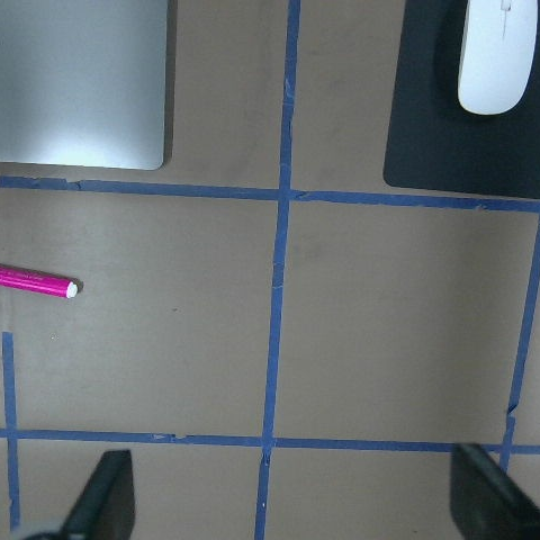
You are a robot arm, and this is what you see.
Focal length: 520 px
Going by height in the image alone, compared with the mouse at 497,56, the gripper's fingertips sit lower.
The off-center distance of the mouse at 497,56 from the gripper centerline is 19 centimetres right.
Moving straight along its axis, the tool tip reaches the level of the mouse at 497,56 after 28 centimetres.
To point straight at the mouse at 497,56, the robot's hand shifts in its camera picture up.
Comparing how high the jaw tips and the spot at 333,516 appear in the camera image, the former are higher.
